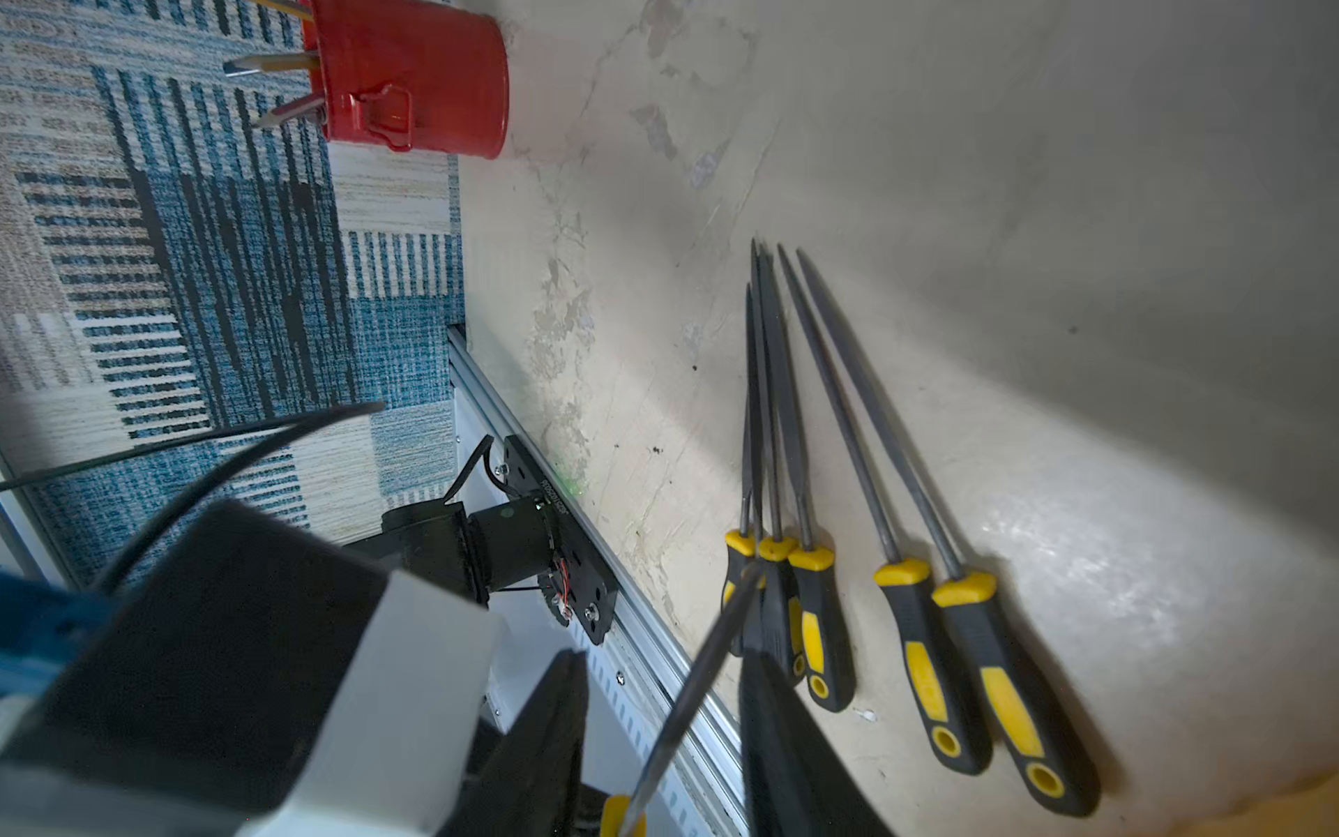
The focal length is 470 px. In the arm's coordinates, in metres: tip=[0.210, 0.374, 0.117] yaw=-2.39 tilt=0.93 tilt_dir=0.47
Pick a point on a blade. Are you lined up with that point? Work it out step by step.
Blade: pixel (778, 353)
Spot straight below the gripper: (920, 527)
Gap right in the image ~ -0.060 m
Gap up in the image ~ 0.050 m
Image right, in the arm's axes = (cos(yaw), sin(yaw)) = (cos(-2.39), sin(-2.39)) = (-0.731, -0.683)
Image up, in the arm's axes = (-sin(yaw), cos(yaw)) = (0.683, -0.731)
Move = gap right * image right + gap up * image up = -0.060 * (-0.731, -0.683) + 0.050 * (0.683, -0.731) = (0.078, 0.004) m
New position = tip + move = (0.210, 0.374) + (0.078, 0.004) = (0.288, 0.378) m
Length of the move = sqrt(0.078**2 + 0.004**2) = 0.078 m
Lined up (within 0.02 m)? 0.078 >= 0.02, so no
